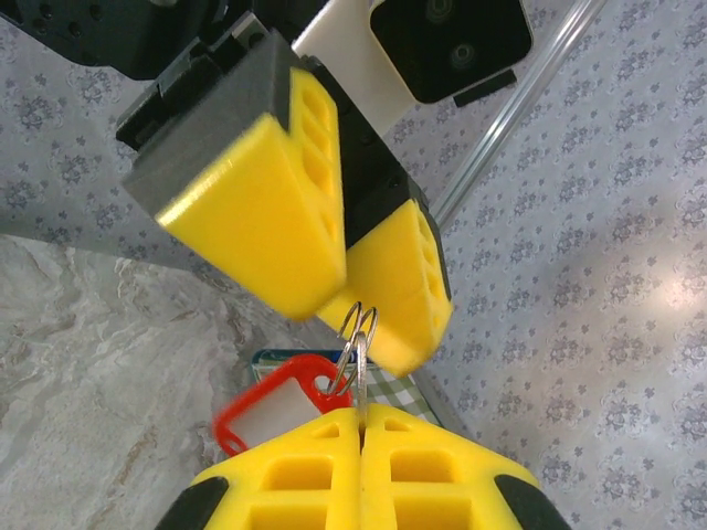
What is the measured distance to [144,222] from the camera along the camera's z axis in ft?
2.356

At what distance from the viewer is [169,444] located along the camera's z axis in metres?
0.472

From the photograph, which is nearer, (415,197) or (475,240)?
(415,197)

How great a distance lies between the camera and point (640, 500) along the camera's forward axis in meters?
0.537

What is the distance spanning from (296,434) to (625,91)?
79.3cm

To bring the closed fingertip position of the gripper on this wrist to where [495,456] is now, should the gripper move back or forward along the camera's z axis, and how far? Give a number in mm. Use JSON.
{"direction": "back", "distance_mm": 26}

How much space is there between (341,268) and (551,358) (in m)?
0.675

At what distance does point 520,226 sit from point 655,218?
215 millimetres

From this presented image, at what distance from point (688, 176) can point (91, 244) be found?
0.899m

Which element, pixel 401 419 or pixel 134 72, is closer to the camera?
pixel 401 419

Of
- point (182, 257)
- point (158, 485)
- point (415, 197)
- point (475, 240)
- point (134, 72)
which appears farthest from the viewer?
point (475, 240)

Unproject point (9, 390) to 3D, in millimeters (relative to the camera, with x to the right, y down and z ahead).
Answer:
(-351, 127, 434)

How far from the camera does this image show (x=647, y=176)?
615mm

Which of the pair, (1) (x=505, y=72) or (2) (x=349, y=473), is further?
(1) (x=505, y=72)

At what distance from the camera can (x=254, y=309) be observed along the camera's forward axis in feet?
2.421

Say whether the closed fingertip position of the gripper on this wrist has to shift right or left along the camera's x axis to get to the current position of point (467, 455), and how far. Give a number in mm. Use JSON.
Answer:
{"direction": "right", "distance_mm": 17}

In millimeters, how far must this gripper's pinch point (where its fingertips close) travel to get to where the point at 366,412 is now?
13

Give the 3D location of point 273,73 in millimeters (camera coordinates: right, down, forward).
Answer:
(-18, -43, 97)

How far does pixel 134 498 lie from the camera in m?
0.411

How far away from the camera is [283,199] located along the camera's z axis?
0.286ft

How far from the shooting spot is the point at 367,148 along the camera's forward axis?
0.521 feet

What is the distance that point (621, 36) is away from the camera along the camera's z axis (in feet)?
2.266

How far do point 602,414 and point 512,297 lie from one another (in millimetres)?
232

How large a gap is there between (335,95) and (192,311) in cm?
58.2

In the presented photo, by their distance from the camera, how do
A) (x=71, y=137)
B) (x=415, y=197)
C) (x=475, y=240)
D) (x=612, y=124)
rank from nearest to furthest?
(x=415, y=197)
(x=71, y=137)
(x=612, y=124)
(x=475, y=240)

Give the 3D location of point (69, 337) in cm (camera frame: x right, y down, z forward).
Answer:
(-34.5, 8.7, 51.6)

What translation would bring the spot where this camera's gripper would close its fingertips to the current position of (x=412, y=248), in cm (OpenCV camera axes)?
(1.8, -4.1, 5.1)
